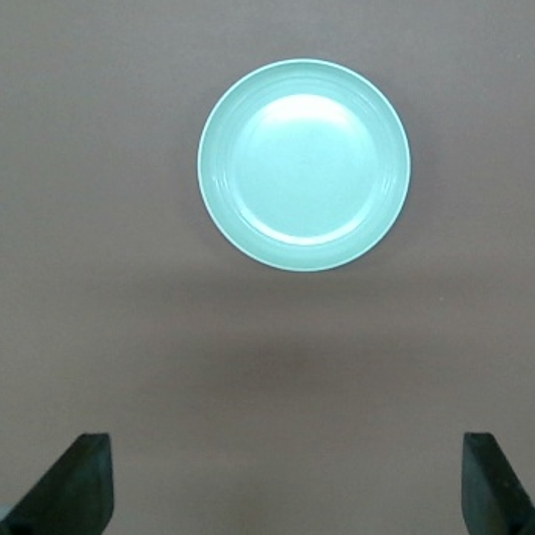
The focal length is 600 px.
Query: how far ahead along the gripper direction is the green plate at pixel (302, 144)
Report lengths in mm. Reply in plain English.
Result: 415 mm more.
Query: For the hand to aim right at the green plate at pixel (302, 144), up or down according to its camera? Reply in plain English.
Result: Should be up.
